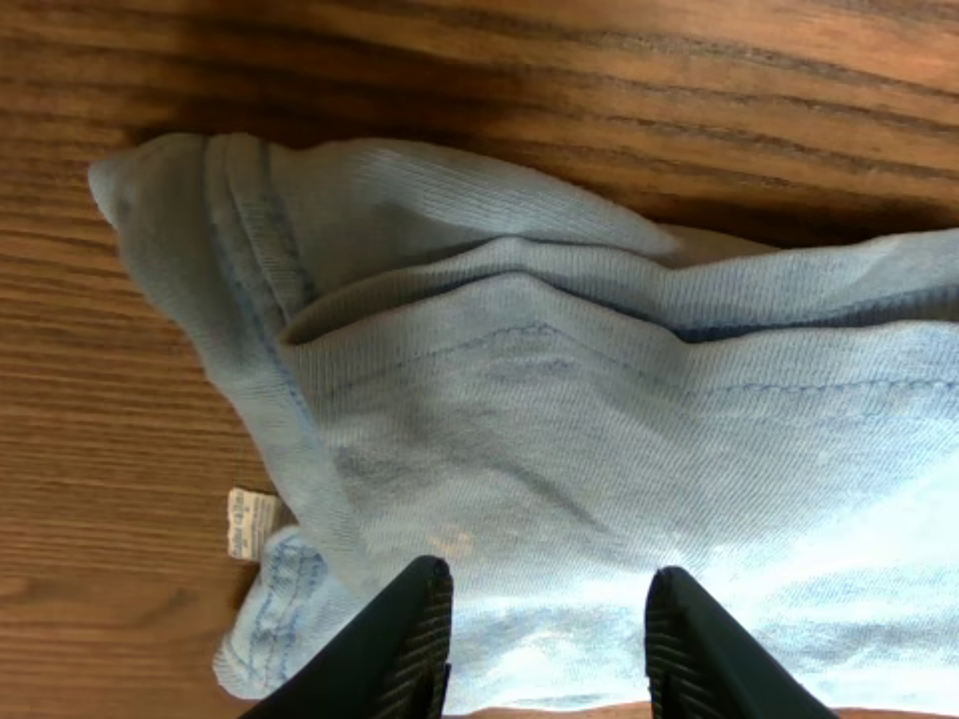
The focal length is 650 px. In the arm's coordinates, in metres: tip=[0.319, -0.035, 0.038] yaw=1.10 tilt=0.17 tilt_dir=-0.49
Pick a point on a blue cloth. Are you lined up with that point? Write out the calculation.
Blue cloth: at (572, 396)
Where the gripper would land: (550, 429)
Error right in the picture ≈ 0.004 m
Error up in the picture ≈ 0.008 m
Picture right, in the arm's axes = (cos(yaw), sin(yaw)) = (cos(1.10), sin(1.10)) = (0.454, 0.891)
Picture up, in the arm's axes = (-sin(yaw), cos(yaw)) = (-0.891, 0.454)
Move = error right × picture right + error up × picture up = 0.004 × (0.454, 0.891) + 0.008 × (-0.891, 0.454) = (-0.005, 0.007) m
Goal = tip + move = (0.319, -0.035) + (-0.005, 0.007) = (0.314, -0.028) m
Length of the move = √((-0.005)² + 0.007²) = 0.009 m
Lined up (within 0.02 m)? 0.009 < 0.02, so yes
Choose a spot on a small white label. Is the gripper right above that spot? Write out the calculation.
Small white label: at (252, 508)
Where the gripper would land: (550, 429)
Error right in the picture ≈ -0.071 m
Error up in the picture ≈ -0.037 m
Picture right, in the arm's axes = (cos(yaw), sin(yaw)) = (cos(1.10), sin(1.10)) = (0.454, 0.891)
Picture up, in the arm's axes = (-sin(yaw), cos(yaw)) = (-0.891, 0.454)
Move = error right × picture right + error up × picture up = -0.071 × (0.454, 0.891) + (-0.037) × (-0.891, 0.454) = (0.001, -0.080) m
Goal = tip + move = (0.319, -0.035) + (0.001, -0.080) = (0.320, -0.115) m
Length of the move = √(0.001² + (-0.080)²) = 0.080 m
Lined up (within 0.02 m)? 0.080 ≥ 0.02, so no
